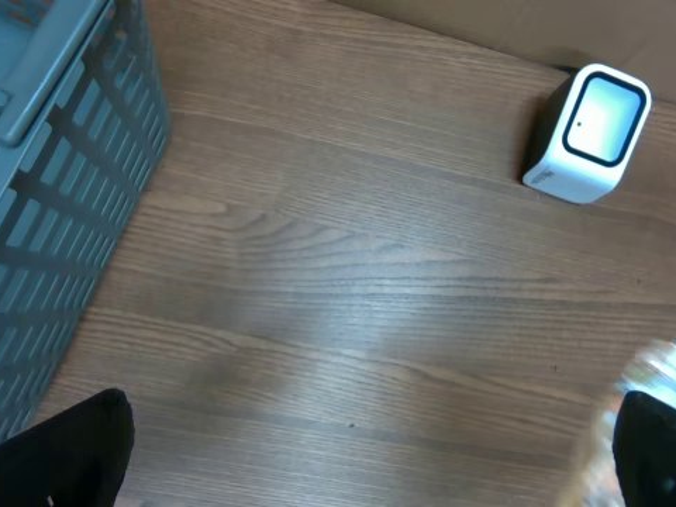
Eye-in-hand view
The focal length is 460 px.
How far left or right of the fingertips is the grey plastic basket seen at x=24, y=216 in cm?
17.6 cm left

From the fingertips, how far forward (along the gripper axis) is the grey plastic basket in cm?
approximately 14.7 cm

